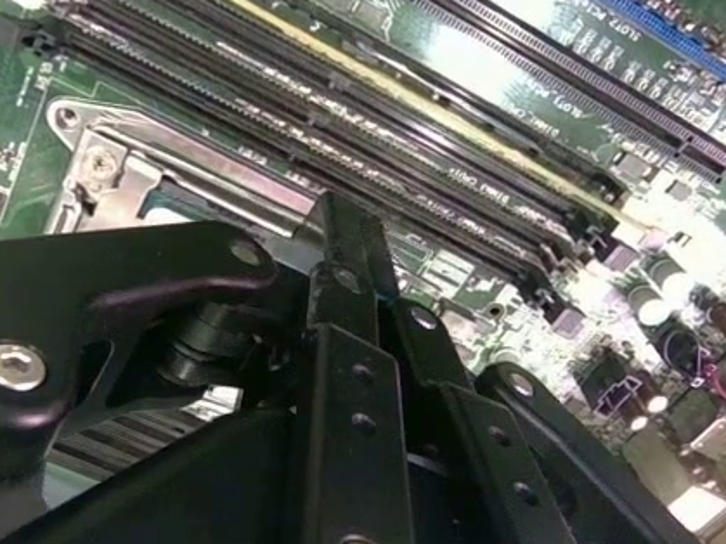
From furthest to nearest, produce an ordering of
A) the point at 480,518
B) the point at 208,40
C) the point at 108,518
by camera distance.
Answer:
the point at 208,40, the point at 480,518, the point at 108,518

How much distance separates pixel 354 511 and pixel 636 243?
150mm

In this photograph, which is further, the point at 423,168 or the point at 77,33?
the point at 423,168

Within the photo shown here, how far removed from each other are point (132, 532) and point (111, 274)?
0.037m

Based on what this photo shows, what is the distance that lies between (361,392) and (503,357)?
5.05 inches

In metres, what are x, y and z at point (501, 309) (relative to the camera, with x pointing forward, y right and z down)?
(0.202, 0.039, 0.011)

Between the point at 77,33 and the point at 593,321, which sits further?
the point at 593,321

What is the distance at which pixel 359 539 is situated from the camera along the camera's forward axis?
0.066m

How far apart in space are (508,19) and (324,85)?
44mm

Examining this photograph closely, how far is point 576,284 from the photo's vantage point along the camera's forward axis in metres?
0.180

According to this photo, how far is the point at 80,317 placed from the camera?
0.079m

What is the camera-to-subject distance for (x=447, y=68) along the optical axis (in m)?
0.168

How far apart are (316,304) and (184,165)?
0.080 m

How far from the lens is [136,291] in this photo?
88mm

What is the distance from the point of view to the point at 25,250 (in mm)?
83

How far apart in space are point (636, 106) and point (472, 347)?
0.081 metres

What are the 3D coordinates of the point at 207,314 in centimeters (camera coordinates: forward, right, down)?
(10.3, -2.4, 0.7)

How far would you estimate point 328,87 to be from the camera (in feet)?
0.541

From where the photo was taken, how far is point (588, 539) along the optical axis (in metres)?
0.103

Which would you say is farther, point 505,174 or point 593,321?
point 593,321

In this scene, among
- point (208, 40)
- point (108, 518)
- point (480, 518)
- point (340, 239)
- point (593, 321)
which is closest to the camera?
point (108, 518)

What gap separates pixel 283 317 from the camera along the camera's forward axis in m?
0.112

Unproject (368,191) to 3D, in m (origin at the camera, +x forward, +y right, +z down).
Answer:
(0.178, 0.001, -0.021)
